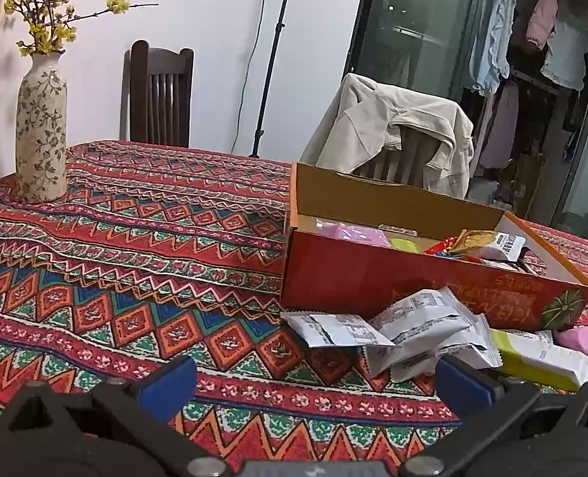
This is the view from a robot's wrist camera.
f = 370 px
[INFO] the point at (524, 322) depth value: 31 cm
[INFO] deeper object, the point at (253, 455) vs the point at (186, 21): the point at (186, 21)
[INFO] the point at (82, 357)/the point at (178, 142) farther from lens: the point at (178, 142)
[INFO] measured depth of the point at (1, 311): 22 cm
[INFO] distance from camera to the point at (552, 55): 227 cm
